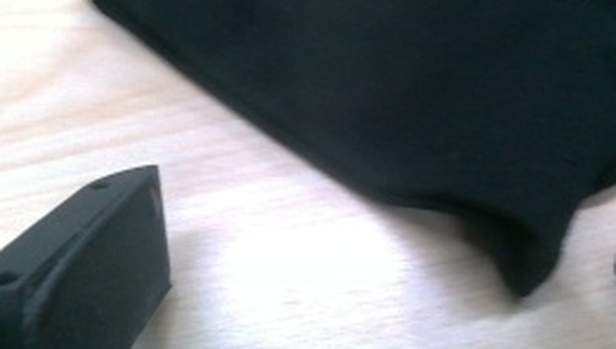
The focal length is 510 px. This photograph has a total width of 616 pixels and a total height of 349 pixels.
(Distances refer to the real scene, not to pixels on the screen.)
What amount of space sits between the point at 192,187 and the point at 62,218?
44 mm

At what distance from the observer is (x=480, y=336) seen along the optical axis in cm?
10.1

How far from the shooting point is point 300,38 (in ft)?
0.43

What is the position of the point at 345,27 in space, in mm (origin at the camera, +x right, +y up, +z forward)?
(10, 39, 133)

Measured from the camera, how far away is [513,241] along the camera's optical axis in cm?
10.8

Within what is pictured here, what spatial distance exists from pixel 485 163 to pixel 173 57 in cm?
8.2

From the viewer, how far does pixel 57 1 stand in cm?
14.3

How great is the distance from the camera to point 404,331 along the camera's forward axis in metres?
0.10

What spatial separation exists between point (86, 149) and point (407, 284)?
0.258 feet

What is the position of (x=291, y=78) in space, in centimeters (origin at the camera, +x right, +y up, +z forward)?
(-0.4, 2.4, 12.7)

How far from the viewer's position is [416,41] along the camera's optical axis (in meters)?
0.13

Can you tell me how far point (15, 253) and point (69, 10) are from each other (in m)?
0.10

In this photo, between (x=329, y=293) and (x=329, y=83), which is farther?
(x=329, y=83)

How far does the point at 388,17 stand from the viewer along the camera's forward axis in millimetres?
134

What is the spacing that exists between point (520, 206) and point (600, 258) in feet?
0.07

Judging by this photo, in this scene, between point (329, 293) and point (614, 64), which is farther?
point (614, 64)

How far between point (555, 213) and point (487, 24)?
54 millimetres

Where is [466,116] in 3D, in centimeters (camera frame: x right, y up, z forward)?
(3.8, 1.4, 12.1)

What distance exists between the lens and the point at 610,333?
0.332 feet

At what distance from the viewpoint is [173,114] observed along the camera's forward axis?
12.6 centimetres

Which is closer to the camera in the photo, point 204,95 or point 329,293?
point 329,293
